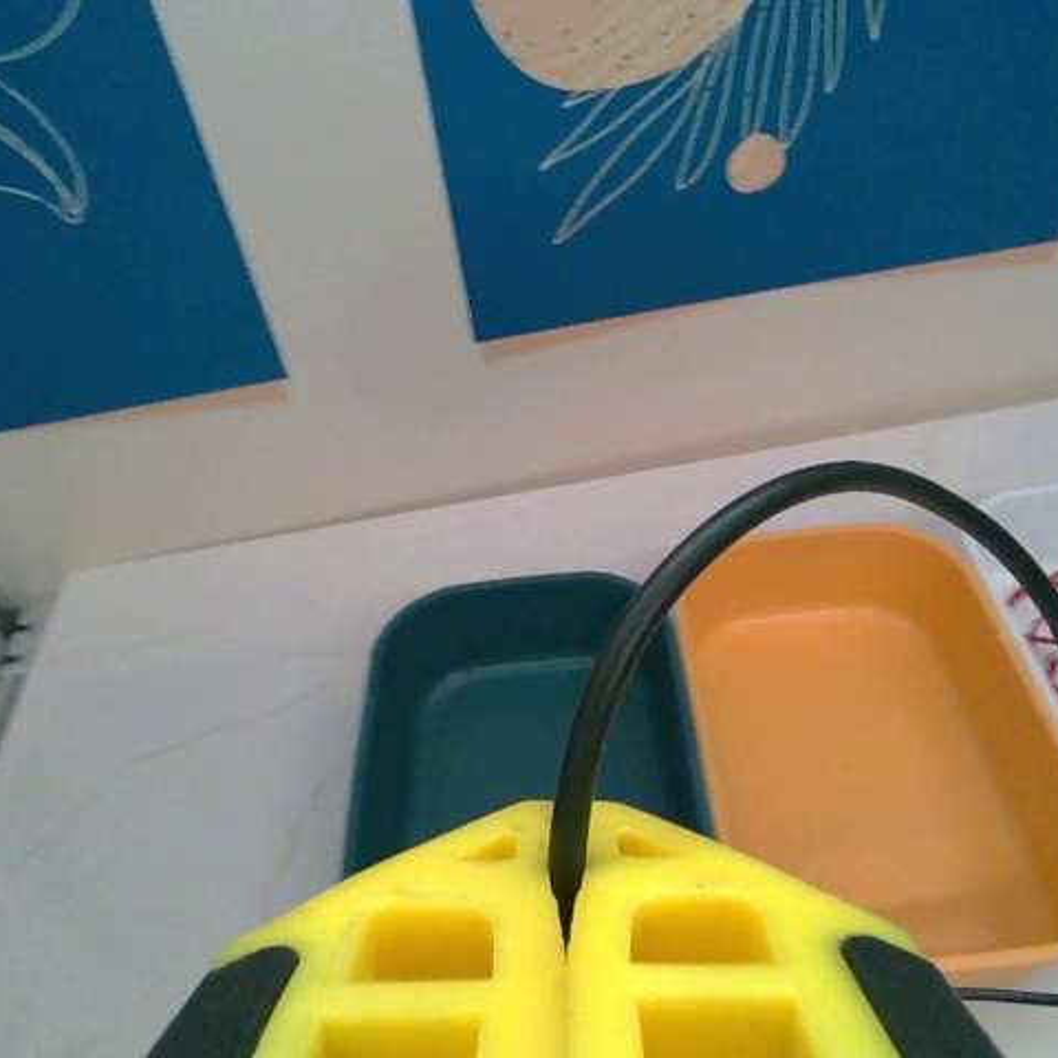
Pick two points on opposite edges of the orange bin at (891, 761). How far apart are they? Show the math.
True size ≈ 24.4 cm
Edge pixels: (786, 534), (975, 981)
Apparent size = √((975 − 786)² + (981 − 534)²) = 485 px
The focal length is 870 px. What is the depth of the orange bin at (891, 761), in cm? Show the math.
Distance from the camera = focal length × true size / apparent size = 870 × 24.4 / 485 = 43.8 cm
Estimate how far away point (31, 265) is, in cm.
49.1
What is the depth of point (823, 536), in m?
0.502
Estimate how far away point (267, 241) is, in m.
0.506
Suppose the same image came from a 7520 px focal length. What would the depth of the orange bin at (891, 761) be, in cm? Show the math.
Distance from the camera = focal length × true size / apparent size = 7520 × 24.4 / 485 = 378.3 cm
